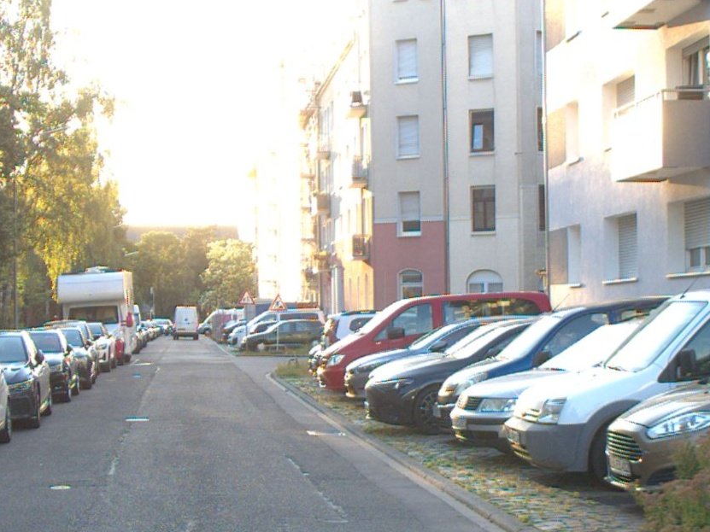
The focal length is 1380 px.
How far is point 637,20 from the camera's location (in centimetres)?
2604

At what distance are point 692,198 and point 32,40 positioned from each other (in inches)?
1611

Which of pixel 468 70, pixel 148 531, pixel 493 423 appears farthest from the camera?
pixel 468 70

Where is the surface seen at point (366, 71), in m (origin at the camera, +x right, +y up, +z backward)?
(0.56, 9.21, -68.84)

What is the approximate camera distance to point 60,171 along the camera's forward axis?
60674 millimetres

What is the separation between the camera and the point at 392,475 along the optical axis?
14731mm

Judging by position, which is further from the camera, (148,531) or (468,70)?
(468,70)

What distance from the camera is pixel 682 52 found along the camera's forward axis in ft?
87.0

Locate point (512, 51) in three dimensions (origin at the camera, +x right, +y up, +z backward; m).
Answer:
(7.26, 9.42, -64.11)

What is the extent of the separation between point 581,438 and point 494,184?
171 feet

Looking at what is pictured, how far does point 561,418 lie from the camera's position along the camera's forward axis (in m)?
12.7

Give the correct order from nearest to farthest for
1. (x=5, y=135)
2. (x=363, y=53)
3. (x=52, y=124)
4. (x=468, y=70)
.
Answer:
(x=5, y=135)
(x=52, y=124)
(x=468, y=70)
(x=363, y=53)

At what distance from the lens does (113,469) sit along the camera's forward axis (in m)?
15.2

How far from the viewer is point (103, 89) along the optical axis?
6419 centimetres

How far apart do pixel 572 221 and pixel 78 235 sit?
32.4m

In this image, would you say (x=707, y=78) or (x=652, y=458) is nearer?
(x=652, y=458)

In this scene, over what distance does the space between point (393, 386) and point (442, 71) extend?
47292 millimetres

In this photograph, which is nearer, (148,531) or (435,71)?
(148,531)

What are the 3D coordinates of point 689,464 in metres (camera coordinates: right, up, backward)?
(2.12, -1.20, -8.71)

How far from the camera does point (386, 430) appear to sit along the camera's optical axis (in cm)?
1986

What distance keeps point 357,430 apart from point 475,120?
161 ft

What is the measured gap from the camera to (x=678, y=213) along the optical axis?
2642 cm

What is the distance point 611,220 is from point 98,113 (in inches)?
1438
